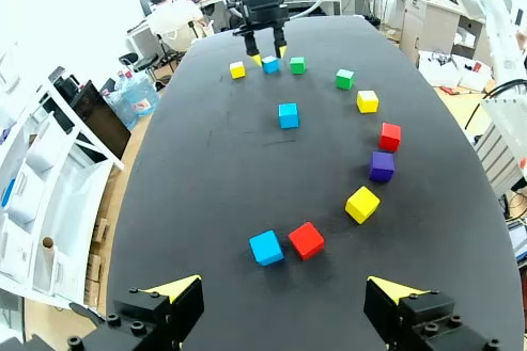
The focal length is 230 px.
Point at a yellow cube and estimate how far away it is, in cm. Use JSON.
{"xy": [361, 204], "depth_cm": 26.1}
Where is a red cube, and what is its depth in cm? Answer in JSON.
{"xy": [307, 240], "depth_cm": 25.1}
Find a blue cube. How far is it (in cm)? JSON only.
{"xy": [266, 249], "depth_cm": 25.3}
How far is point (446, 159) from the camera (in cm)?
30.5
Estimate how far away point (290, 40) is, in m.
0.56
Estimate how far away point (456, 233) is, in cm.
24.9
